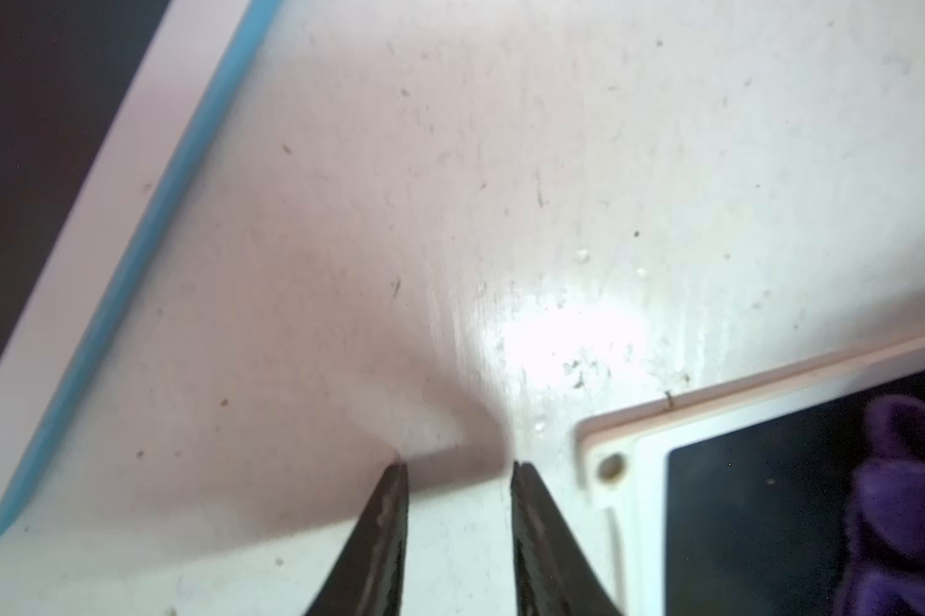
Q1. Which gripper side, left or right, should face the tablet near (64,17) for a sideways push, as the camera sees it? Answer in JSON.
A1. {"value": "left"}

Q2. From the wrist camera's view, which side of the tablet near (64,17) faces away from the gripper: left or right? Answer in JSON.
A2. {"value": "left"}

